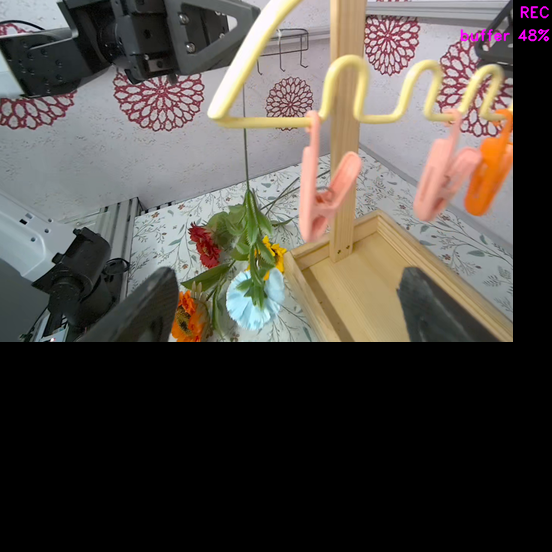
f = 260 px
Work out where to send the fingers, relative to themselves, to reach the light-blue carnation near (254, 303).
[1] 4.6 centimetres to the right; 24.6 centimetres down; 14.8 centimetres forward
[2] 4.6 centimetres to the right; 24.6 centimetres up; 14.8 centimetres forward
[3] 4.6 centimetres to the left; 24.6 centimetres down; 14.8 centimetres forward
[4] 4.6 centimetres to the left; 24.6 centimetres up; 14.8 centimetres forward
[3]
